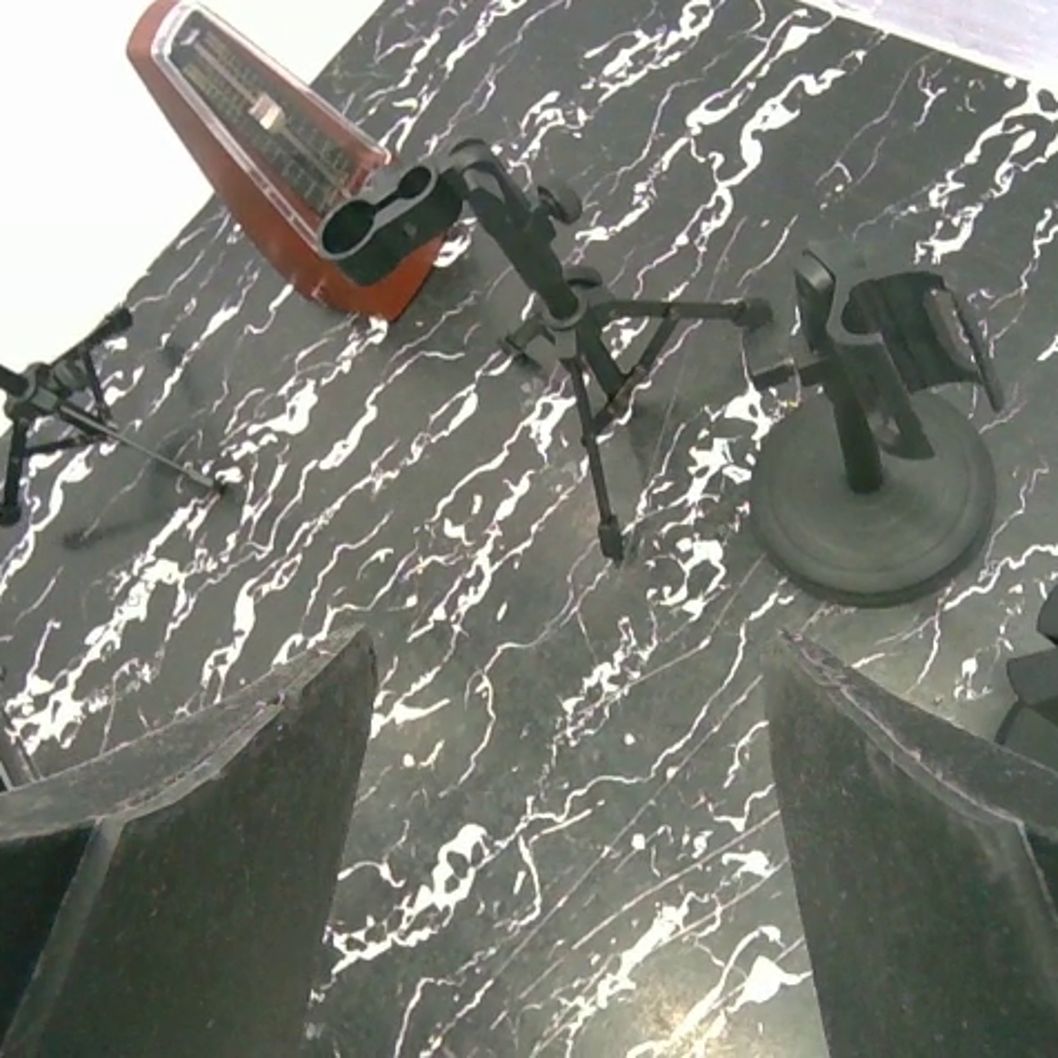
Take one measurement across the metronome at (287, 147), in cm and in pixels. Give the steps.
Actual size ≈ 9.0 cm
Opposite edges: (227, 208), (331, 104)
Size in the image = √((331 - 227)² + (208 - 104)²) = 147 px
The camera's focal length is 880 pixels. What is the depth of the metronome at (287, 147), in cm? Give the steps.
Depth = focal length × actual size / size in the image = 880 × 9.0 / 147 = 53.9 cm
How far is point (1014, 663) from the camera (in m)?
0.202
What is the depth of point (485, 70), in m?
0.638
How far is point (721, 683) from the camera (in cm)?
43.0
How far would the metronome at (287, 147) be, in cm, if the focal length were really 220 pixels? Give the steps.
Depth = focal length × actual size / size in the image = 220 × 9.0 / 147 = 13.5 cm
